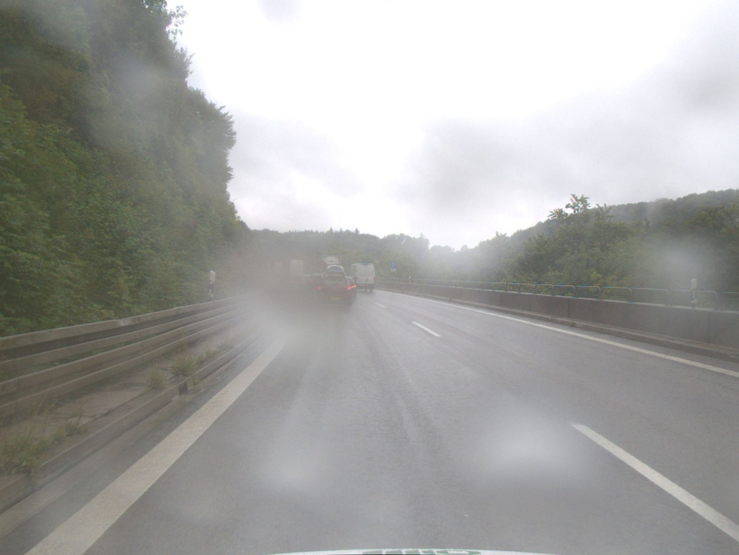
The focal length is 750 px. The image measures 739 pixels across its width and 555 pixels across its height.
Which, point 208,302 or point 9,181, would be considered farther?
point 208,302

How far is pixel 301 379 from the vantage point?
11.1m

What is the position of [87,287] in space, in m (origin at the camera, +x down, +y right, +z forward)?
(0.14, -4.06, 10.84)

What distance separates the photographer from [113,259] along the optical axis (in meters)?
15.0

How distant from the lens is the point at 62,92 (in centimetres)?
2398

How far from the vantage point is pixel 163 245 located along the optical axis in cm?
1873

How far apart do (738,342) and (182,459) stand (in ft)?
42.2

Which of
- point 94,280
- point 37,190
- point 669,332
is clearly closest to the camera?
point 37,190

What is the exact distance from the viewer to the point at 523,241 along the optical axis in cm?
5720

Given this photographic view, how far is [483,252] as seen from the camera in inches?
2892

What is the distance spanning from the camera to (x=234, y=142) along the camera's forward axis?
7526 centimetres

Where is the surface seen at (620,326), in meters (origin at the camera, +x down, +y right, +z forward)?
(1.36, 7.35, 21.65)

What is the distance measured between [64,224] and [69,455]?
758 centimetres

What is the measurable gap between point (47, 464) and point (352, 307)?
29.6 meters

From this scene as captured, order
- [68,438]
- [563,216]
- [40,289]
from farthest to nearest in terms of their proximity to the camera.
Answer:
[563,216] > [40,289] > [68,438]

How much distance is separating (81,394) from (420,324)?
657 inches

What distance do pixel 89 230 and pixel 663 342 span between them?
508 inches

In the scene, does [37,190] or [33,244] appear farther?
[37,190]

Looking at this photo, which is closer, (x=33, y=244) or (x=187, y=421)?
(x=187, y=421)

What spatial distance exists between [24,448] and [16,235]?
4634 millimetres

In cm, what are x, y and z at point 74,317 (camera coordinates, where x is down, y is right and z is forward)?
(46, -362, 921)

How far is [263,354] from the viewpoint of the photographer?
567 inches

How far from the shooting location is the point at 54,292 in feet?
30.3
